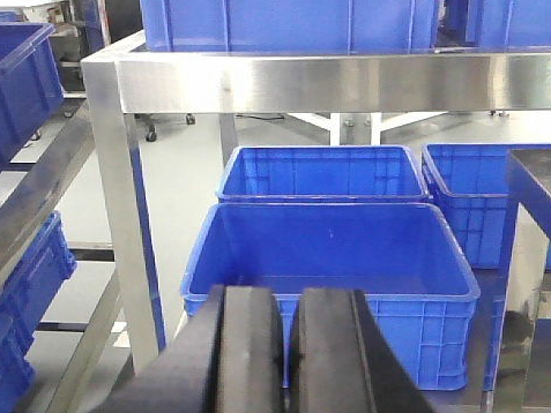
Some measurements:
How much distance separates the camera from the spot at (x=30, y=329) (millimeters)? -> approx. 1220 mm
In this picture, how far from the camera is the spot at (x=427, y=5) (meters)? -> approx. 0.609 m
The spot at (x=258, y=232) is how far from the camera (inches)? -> approx. 42.7 in
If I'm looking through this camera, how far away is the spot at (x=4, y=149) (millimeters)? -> approx. 1061 mm
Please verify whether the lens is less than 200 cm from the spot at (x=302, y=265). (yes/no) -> yes
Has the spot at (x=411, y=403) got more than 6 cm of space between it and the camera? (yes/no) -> yes
